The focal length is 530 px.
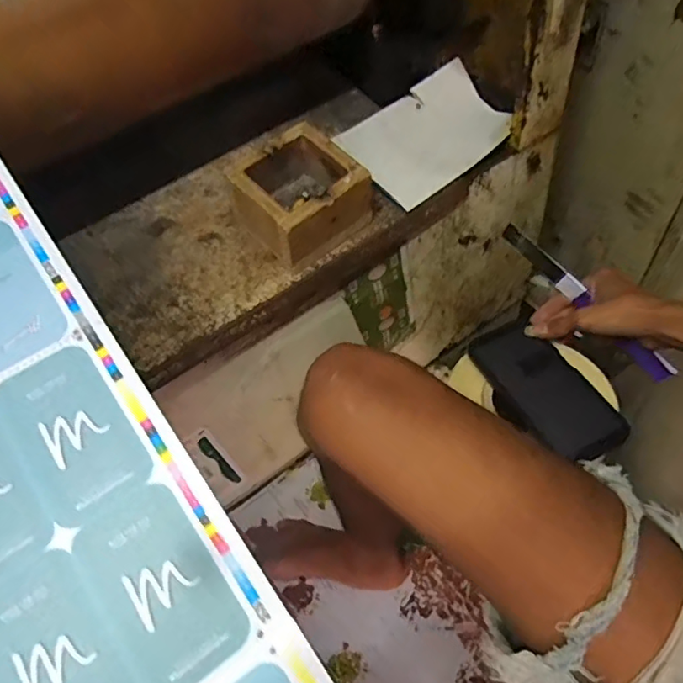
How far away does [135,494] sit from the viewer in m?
0.280

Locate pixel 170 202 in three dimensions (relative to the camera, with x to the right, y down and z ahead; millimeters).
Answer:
(-217, -177, 674)

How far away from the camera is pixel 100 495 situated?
0.278 metres

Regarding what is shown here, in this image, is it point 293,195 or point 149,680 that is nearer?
point 149,680

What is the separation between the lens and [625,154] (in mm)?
855

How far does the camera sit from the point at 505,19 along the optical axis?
0.678 meters

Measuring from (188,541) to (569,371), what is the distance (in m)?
0.430

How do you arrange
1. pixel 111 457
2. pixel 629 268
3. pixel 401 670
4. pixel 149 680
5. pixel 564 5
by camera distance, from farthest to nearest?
1. pixel 629 268
2. pixel 401 670
3. pixel 564 5
4. pixel 111 457
5. pixel 149 680

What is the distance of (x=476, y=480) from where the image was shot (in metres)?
0.329

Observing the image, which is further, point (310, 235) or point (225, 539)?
point (310, 235)

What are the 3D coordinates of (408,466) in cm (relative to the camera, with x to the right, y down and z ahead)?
(4.2, 7.8, 33.0)

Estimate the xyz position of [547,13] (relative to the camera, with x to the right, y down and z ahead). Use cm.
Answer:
(22.2, -35.3, 57.2)

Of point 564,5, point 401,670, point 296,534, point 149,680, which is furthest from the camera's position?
point 296,534

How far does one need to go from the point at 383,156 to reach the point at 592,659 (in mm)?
549

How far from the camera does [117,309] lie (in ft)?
1.940

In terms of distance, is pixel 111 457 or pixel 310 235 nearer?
pixel 111 457

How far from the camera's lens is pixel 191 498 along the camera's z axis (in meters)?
0.283

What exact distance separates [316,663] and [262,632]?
0.100ft

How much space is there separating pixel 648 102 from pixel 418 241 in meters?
0.416

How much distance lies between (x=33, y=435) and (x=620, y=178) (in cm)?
92.8

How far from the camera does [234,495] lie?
79.8 cm

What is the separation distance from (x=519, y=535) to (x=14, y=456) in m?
0.289

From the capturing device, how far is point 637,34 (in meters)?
0.723
